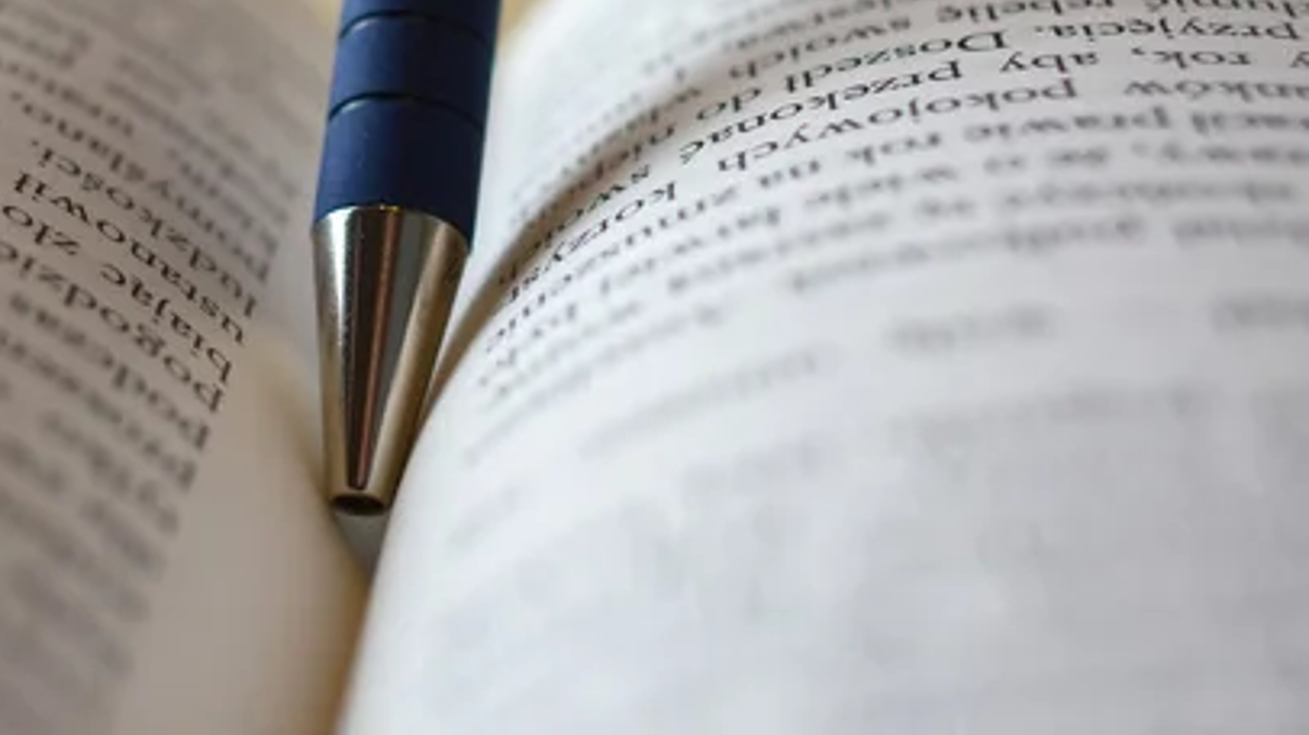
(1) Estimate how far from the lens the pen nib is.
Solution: About 18.3 cm
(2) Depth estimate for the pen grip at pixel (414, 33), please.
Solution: About 19.0 cm
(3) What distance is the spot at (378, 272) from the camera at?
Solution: About 18.4 cm
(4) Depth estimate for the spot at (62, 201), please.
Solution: About 18.4 cm
